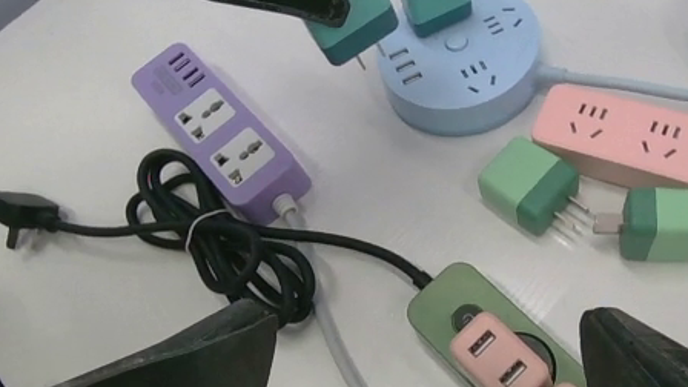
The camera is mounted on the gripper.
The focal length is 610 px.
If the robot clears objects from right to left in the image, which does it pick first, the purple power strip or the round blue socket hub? the round blue socket hub
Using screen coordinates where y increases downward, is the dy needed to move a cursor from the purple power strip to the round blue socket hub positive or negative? negative
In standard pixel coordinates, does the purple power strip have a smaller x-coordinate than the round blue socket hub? yes
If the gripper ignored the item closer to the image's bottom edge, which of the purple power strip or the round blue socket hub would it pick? the round blue socket hub
